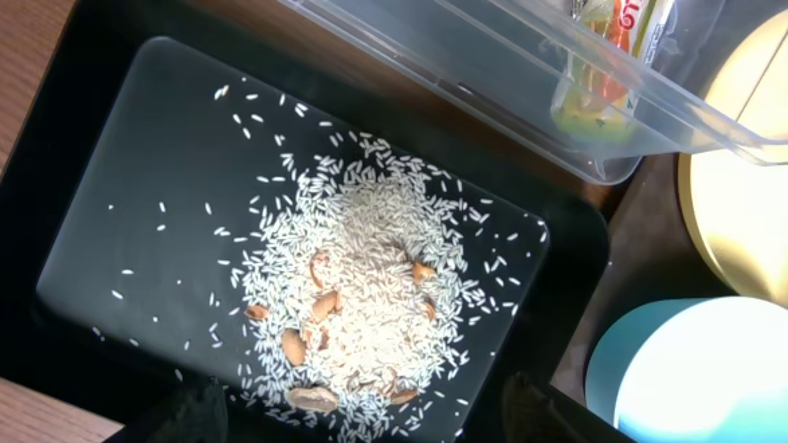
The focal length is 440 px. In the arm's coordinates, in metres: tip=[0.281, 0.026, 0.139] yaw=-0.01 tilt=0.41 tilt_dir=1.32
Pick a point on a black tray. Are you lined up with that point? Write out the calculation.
Black tray: at (112, 381)
Where the gripper would land: (331, 290)
Error right in the picture: about -0.113 m
Error up in the picture: about -0.046 m
Picture right, in the arm's axes = (cos(yaw), sin(yaw)) = (cos(-0.01), sin(-0.01)) = (1.000, -0.010)
Picture up, in the arm's axes = (-sin(yaw), cos(yaw)) = (0.010, 1.000)
Move = error right * picture right + error up * picture up = -0.113 * (1.000, -0.010) + (-0.046) * (0.010, 1.000) = (-0.113, -0.045) m
Goal = tip + move = (0.281, 0.026) + (-0.113, -0.045) = (0.168, -0.019) m
Distance to move = sqrt((-0.113)^2 + (-0.045)^2) = 0.122 m
Lined up (within 0.02 m)? 0.122 >= 0.02, so no
